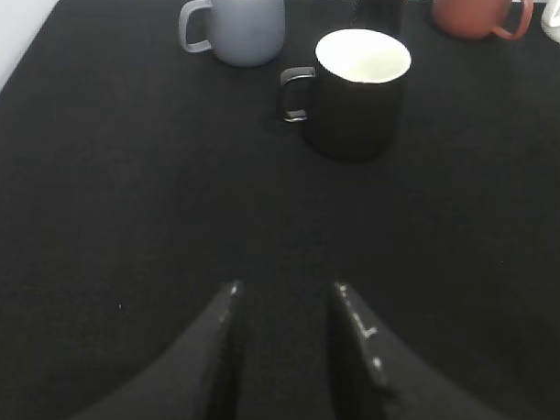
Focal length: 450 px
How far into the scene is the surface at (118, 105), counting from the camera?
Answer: About 43.7cm
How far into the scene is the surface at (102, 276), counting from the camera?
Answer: About 31.3cm
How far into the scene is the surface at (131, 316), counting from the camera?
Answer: About 29.6cm
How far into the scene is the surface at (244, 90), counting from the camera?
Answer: About 46.2cm
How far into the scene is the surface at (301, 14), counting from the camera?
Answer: About 57.4cm
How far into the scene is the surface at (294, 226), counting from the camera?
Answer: About 34.9cm
